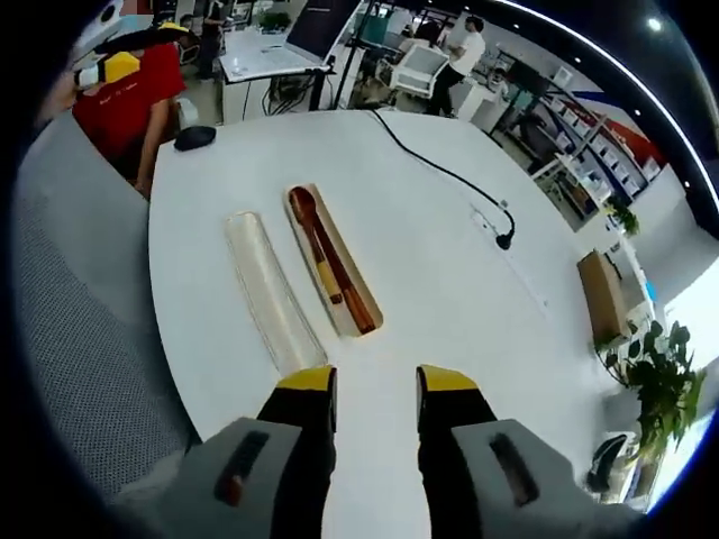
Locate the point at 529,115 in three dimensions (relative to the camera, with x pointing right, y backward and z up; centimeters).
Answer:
(360.7, -370.4, 337.4)

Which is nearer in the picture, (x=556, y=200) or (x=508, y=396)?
(x=508, y=396)

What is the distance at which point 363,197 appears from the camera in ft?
1.313

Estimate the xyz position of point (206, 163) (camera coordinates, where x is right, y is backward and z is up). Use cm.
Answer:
(-31.2, -34.0, 18.9)

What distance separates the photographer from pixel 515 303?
1.253 ft

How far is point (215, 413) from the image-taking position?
17.3 centimetres

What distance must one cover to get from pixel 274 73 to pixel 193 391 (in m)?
0.636

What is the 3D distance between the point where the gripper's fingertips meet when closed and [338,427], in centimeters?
15.4

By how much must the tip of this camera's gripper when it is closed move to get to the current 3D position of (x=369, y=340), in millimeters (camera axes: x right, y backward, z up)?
(-14, -147, -38)

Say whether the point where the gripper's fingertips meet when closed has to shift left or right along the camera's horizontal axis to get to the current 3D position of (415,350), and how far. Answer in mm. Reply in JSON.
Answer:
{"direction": "right", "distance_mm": 45}

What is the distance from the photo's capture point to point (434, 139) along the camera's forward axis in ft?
2.092

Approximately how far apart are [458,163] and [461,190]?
0.472 feet

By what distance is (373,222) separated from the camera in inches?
14.75

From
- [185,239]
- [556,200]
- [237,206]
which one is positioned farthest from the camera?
[556,200]

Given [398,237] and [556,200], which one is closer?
[398,237]

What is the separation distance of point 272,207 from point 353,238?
0.134 m

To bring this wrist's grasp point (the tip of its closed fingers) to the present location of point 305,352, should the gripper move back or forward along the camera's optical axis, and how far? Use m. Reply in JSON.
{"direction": "forward", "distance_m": 0.117}

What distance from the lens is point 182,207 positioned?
0.283 meters

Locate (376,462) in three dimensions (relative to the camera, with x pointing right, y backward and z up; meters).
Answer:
(0.007, -0.196, -0.222)

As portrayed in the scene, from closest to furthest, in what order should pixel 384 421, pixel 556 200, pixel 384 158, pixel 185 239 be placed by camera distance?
pixel 384 421 → pixel 185 239 → pixel 384 158 → pixel 556 200

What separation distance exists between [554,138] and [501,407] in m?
5.937

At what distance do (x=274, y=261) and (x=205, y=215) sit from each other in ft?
0.473

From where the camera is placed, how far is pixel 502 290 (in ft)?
1.273

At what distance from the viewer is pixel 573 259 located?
583mm

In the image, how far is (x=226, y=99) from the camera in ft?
4.653

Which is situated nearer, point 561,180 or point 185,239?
point 185,239

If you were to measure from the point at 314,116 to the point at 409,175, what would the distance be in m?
0.303
